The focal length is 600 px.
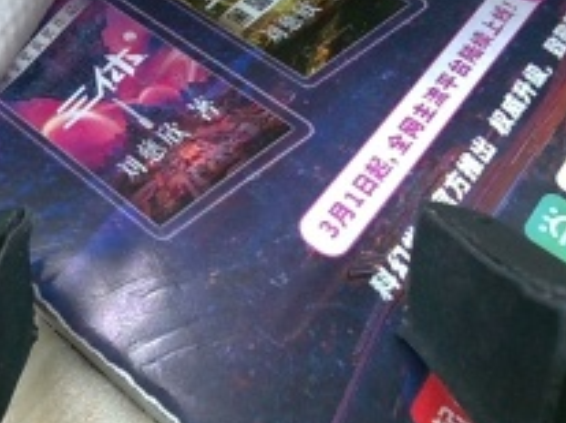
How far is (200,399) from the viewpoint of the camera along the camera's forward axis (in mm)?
100

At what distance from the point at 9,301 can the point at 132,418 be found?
36 millimetres

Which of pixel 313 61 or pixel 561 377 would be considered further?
pixel 313 61

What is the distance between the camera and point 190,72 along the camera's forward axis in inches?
5.12

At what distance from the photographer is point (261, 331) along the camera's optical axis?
104 millimetres

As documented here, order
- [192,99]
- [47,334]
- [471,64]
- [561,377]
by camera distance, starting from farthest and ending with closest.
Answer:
[471,64] → [192,99] → [47,334] → [561,377]

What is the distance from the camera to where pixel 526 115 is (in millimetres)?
142

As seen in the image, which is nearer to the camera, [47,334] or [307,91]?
[47,334]

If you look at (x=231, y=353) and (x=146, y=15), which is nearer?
(x=231, y=353)

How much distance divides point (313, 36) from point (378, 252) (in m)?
0.06

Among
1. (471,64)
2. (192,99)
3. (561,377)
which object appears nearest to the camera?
(561,377)

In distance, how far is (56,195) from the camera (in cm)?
10.0

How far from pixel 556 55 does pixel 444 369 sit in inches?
3.73

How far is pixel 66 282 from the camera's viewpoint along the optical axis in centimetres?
9.6

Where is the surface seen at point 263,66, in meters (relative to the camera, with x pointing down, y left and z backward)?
(-0.033, 0.005, -0.135)

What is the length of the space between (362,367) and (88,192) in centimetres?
5.9

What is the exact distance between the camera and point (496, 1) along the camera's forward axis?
0.16 meters

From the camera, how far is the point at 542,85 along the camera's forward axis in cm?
14.7

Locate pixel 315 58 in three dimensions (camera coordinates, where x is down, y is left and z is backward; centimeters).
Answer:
(-3.5, -0.7, -13.8)

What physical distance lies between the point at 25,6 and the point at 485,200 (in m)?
0.10

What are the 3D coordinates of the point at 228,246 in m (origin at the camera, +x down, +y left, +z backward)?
(0.007, 0.011, -0.114)

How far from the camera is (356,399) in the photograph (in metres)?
0.10
